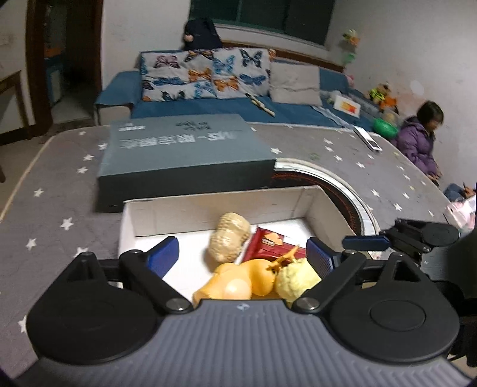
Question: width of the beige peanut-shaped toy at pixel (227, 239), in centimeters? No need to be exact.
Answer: 4

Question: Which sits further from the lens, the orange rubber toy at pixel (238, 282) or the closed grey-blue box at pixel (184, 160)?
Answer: closed grey-blue box

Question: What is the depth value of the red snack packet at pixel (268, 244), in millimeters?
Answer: 270

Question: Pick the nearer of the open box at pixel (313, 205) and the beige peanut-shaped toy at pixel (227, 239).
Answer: beige peanut-shaped toy

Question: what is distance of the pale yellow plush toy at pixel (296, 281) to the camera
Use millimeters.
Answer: 194

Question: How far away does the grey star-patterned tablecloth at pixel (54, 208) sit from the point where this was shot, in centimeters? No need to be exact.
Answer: 27

